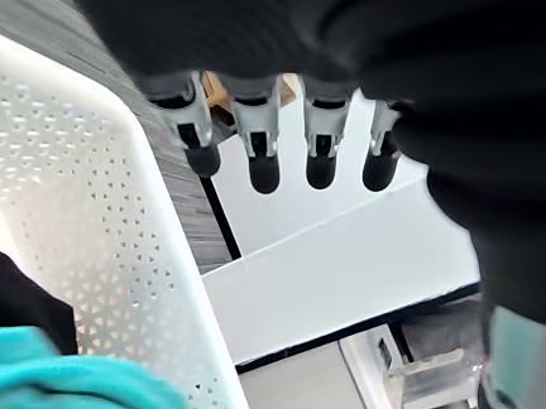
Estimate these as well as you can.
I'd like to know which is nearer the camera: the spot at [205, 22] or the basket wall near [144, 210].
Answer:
The spot at [205, 22] is the nearer one.
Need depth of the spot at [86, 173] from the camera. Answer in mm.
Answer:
Roughly 265 millimeters from the viewpoint.
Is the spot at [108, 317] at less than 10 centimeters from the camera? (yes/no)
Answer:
no
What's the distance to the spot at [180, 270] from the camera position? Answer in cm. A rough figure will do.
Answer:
I'd say 25 centimeters.
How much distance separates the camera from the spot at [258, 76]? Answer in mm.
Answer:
I'd say 77 millimeters.
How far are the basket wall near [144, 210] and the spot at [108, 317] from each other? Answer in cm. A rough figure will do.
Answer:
roughly 8 centimeters
